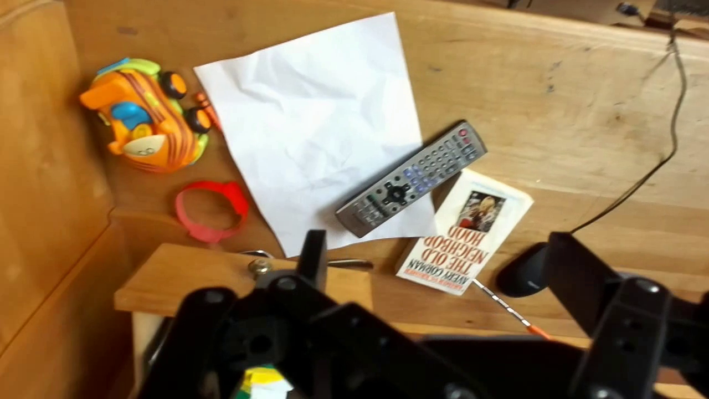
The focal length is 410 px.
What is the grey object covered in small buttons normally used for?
It is a remote control, used to operate a device such as a TV from a distance.
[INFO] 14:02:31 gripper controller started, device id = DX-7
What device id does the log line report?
The log line reports the device id DX-7.
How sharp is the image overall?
The image is slightly soft and grainy, but the main objects are still recognizable.
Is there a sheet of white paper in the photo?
Yes, there is.
Pick the nearer of point (100, 166) and point (148, 148).
point (148, 148)
i need the depth for the spot at (172, 275)
Use centimetres. Number only.
36
If I'm looking through this camera, how far away is point (375, 22), in centimetres? Number only.
40
